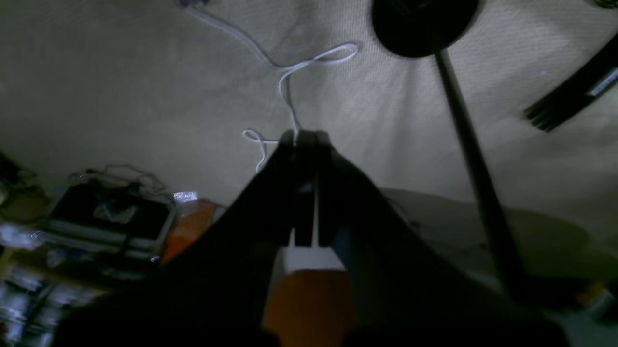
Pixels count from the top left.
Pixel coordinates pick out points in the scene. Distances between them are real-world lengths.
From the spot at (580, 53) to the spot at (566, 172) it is 0.50m.
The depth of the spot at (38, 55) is 0.79m.
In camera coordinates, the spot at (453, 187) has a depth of 1.06m.
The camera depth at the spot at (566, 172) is 0.90m.
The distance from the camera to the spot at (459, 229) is 1.35m.
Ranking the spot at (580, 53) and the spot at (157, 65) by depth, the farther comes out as the spot at (157, 65).
